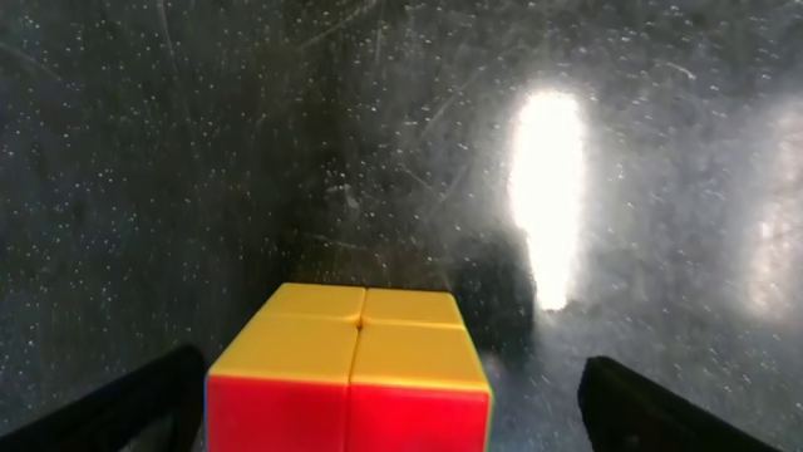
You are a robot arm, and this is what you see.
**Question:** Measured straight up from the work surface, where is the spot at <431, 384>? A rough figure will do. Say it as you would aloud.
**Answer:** five centimetres

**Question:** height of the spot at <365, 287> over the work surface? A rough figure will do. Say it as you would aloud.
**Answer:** zero centimetres

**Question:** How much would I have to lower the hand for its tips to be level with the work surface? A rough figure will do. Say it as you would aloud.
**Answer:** two centimetres

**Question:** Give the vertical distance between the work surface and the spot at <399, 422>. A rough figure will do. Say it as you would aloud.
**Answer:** five centimetres

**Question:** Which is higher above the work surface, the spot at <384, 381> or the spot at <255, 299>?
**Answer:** the spot at <384, 381>

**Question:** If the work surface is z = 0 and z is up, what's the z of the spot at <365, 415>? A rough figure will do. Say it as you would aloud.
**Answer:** five centimetres

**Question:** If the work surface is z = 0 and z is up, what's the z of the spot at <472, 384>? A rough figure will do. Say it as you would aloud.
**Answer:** five centimetres

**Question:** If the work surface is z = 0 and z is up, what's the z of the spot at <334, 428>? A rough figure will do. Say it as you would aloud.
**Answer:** five centimetres

